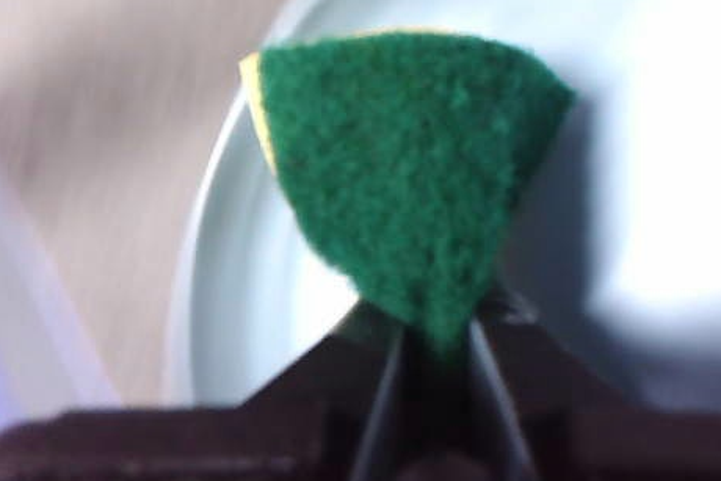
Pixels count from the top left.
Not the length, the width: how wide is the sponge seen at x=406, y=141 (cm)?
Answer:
around 4.8 cm
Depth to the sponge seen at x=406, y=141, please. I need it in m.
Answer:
around 0.114 m
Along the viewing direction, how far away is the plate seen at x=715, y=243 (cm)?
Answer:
around 15.3 cm
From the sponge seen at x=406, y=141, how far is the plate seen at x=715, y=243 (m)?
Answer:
around 0.079 m
